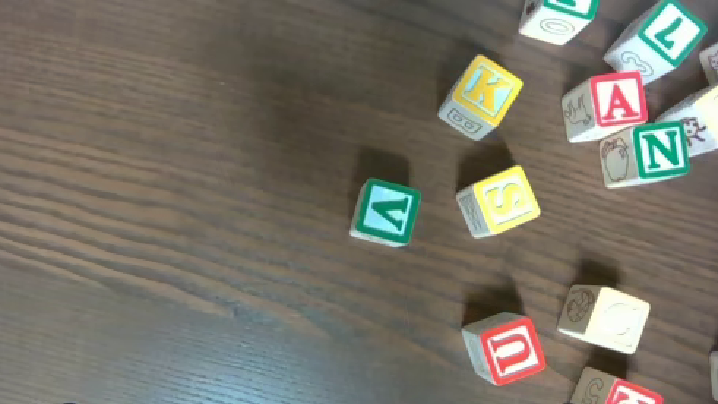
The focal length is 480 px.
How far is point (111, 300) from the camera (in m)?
0.283
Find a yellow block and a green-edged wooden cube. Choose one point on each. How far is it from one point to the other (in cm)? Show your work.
Yellow block: pixel (487, 90), depth ≈ 26.0 cm
Green-edged wooden cube: pixel (389, 202), depth ≈ 25.7 cm
Difference across the image ≈ 8.3 cm
Depth difference = 26.0 - 25.7 = 0.3 cm
Total distance = √(difference across the image² + depth difference²) = √(8.3² + 0.3²) = 8.3 cm
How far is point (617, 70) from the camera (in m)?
0.288
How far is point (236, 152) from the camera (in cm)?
28.7
